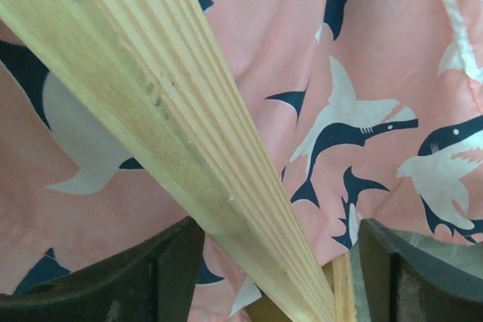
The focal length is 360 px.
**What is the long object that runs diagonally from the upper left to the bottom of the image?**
A pale wooden piece

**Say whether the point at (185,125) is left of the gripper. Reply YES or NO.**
YES

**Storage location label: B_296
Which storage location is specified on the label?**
The specified storage location is B_296.

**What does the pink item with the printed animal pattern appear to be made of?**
It appears to be made of fabric.

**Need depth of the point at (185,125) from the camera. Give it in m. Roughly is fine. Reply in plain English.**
0.09 meters from the camera.

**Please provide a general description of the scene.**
A long, pale piece with a wood-like grain extends diagonally across the view, above pink fabric printed with dark blue and white sharks. Two dark gripper fingers are visible near the bottom edge, one on either side of the piece. A greyish surface can be seen at the lower right.

